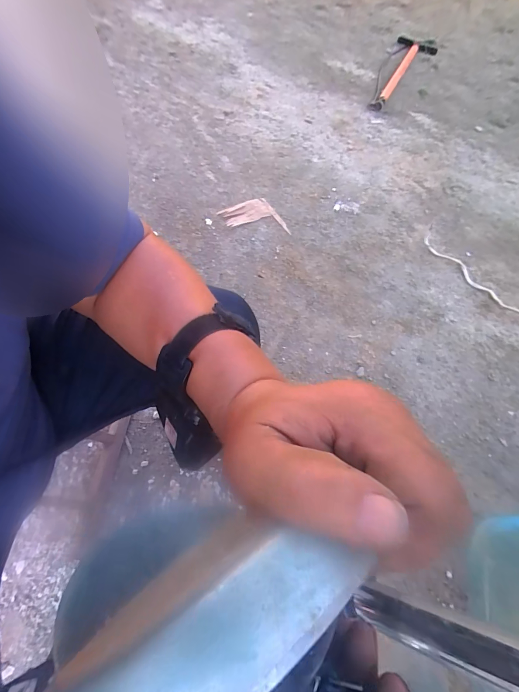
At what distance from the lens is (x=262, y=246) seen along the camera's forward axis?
3.363 ft

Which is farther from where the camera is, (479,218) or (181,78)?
(181,78)

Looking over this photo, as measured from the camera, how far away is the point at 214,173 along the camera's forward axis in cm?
118.9

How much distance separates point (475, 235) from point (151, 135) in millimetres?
1208

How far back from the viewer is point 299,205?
1.09m

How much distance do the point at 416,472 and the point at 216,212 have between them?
1.09 m

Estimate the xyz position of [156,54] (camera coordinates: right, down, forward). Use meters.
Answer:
(-0.500, -1.398, 1.564)

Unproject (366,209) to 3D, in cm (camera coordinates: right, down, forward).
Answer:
(35.3, -45.3, 110.5)

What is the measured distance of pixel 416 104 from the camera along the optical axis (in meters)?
1.39

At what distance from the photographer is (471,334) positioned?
0.90 metres

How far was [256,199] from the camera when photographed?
110.7 cm

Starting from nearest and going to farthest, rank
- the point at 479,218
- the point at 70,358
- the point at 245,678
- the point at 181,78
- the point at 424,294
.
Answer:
the point at 245,678, the point at 70,358, the point at 424,294, the point at 479,218, the point at 181,78

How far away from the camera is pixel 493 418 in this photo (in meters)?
0.80

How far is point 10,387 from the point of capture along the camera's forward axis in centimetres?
22.9

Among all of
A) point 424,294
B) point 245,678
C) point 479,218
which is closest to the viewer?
point 245,678

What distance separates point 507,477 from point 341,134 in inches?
48.41

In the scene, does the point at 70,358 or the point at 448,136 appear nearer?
the point at 70,358

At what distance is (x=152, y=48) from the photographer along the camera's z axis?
160.6cm

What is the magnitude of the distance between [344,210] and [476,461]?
0.82 metres

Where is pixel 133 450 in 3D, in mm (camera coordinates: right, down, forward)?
(-289, 239, 743)

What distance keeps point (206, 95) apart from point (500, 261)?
1.33 meters

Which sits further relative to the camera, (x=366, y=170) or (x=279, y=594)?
(x=366, y=170)

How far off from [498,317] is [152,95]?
1.57 metres
